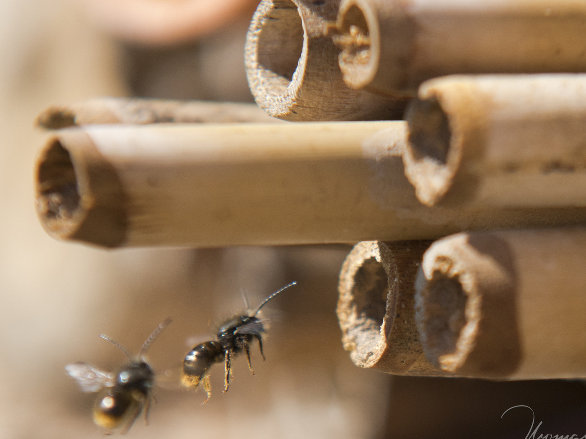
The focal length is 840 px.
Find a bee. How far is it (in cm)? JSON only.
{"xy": [119, 387], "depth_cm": 9.8}
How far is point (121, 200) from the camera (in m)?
0.064
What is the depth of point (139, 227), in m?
0.065
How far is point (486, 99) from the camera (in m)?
0.062
